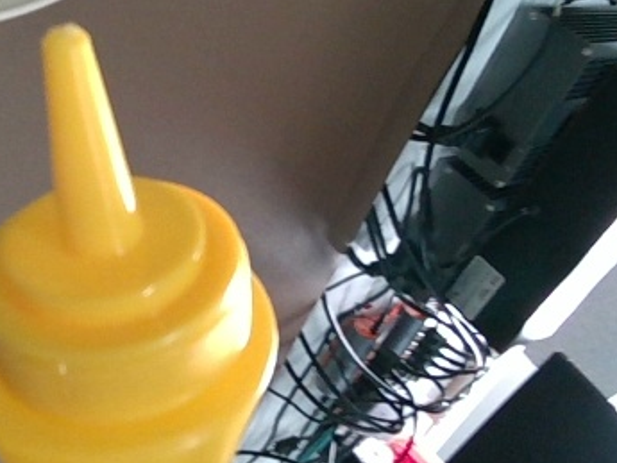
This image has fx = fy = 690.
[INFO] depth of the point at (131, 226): 3.5 in
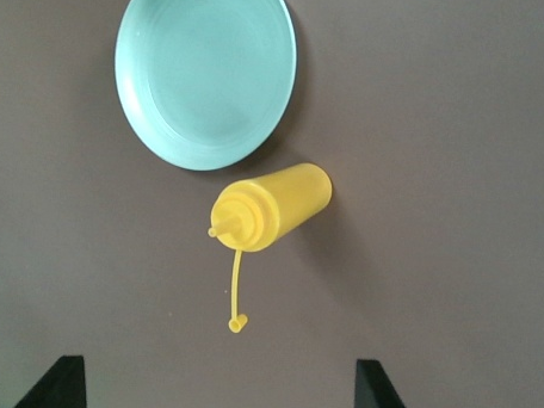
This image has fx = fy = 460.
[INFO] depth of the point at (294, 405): 18.7 in
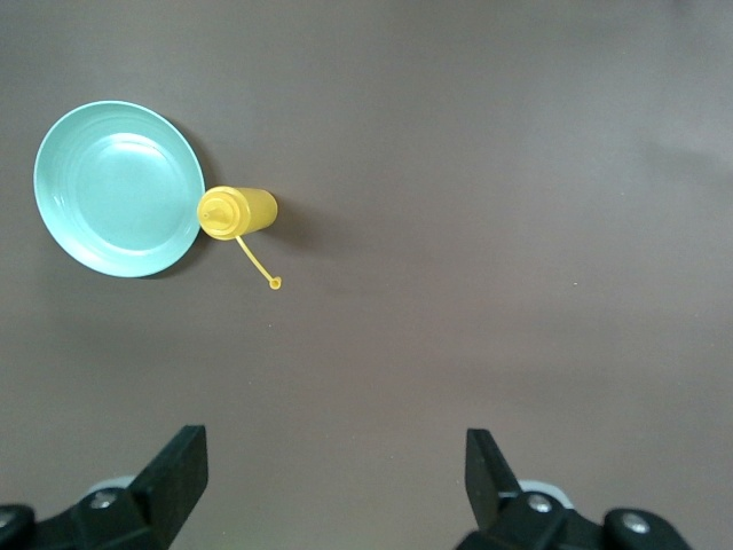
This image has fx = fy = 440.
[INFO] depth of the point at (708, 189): 20.3 in
